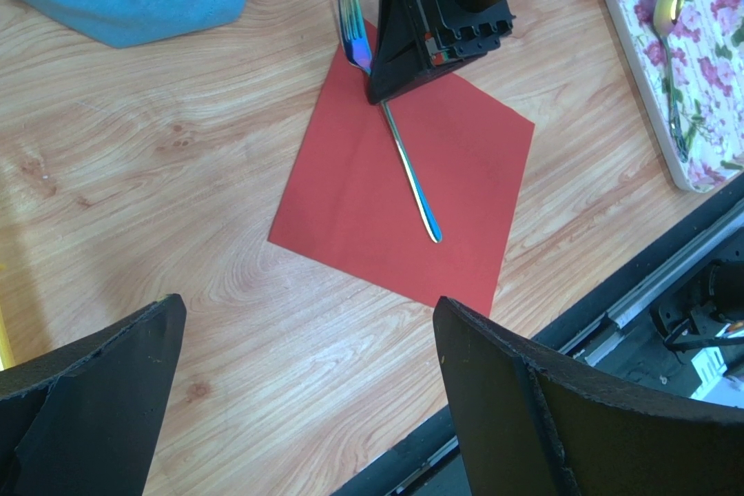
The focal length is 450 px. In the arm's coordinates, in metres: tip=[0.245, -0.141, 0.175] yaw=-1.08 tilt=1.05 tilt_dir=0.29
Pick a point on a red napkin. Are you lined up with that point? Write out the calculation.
Red napkin: at (348, 222)
Going straight down, the gripper lands at: (230, 310)
Error right in the picture ≈ 0.088 m
Error up in the picture ≈ 0.069 m
Picture right, in the arm's axes = (cos(yaw), sin(yaw)) = (cos(-1.08), sin(-1.08)) = (0.471, -0.882)
Picture up, in the arm's axes = (-sin(yaw), cos(yaw)) = (0.882, 0.471)
Move = error right * picture right + error up * picture up = 0.088 * (0.471, -0.882) + 0.069 * (0.882, 0.471) = (0.102, -0.045) m
New position = tip + move = (0.245, -0.141) + (0.102, -0.045) = (0.347, -0.186) m
Distance to move = sqrt(0.102^2 + (-0.045)^2) = 0.111 m
Lined up (within 0.02 m)? 0.111 >= 0.02, so no
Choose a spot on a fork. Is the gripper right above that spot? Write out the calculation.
Fork: at (351, 23)
Going straight down, the gripper lands at: (230, 310)
Error right in the picture ≈ 0.087 m
Error up in the picture ≈ 0.230 m
Picture right, in the arm's axes = (cos(yaw), sin(yaw)) = (cos(-1.08), sin(-1.08)) = (0.471, -0.882)
Picture up, in the arm's axes = (-sin(yaw), cos(yaw)) = (0.882, 0.471)
Move = error right * picture right + error up * picture up = 0.087 * (0.471, -0.882) + 0.230 * (0.882, 0.471) = (0.244, 0.032) m
New position = tip + move = (0.245, -0.141) + (0.244, 0.032) = (0.489, -0.109) m
Distance to move = sqrt(0.244^2 + 0.032^2) = 0.246 m
Lined up (within 0.02 m)? 0.246 >= 0.02, so no
